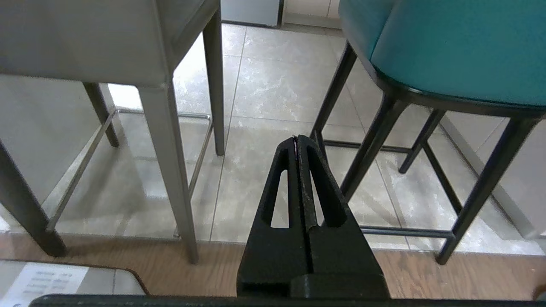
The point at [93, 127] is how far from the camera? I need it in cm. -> 101.9 cm.
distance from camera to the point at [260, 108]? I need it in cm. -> 130.8 cm.
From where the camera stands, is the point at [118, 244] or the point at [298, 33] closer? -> The point at [118, 244].
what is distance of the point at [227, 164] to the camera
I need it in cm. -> 102.1 cm.
